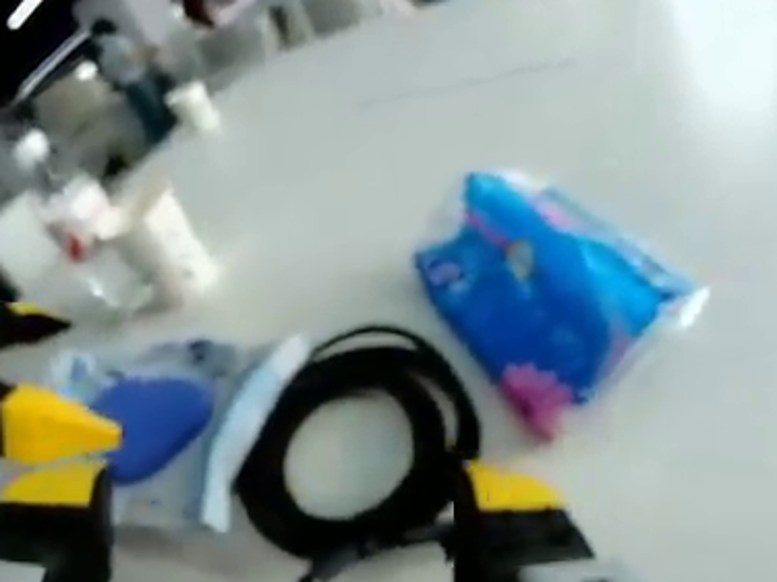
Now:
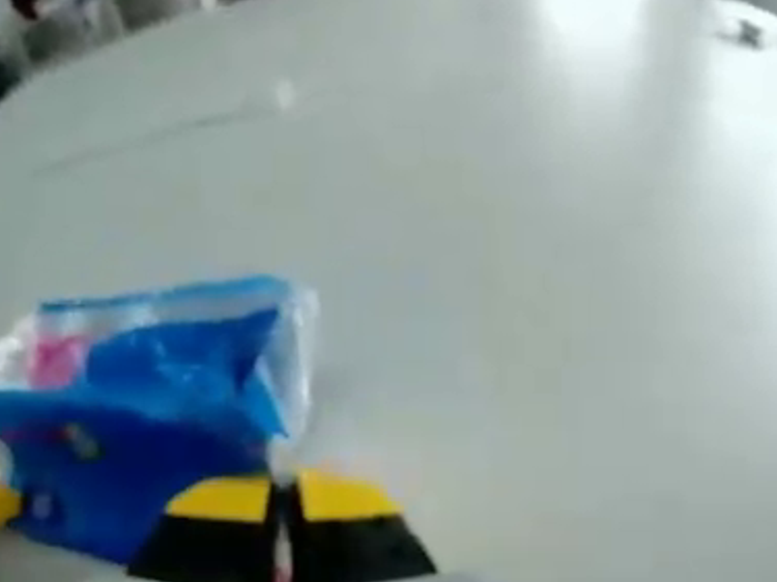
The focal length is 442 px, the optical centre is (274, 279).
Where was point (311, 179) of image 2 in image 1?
[626, 95]
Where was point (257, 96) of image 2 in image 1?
[545, 53]
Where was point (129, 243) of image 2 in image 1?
[512, 129]
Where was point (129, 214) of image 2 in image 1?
[495, 116]
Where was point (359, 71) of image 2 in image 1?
[611, 39]
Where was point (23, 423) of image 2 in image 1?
moved
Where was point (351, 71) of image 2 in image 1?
[605, 39]
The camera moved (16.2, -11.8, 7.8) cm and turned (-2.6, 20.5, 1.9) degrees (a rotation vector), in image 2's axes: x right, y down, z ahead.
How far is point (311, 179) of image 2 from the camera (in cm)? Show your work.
Match in image 1: (626, 95)
Lens distortion: too large to triangulate
Depth ≈ 26.4 cm
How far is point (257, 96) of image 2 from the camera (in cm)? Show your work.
Match in image 1: (545, 53)
Lens distortion: too large to triangulate
Depth ≈ 37.6 cm
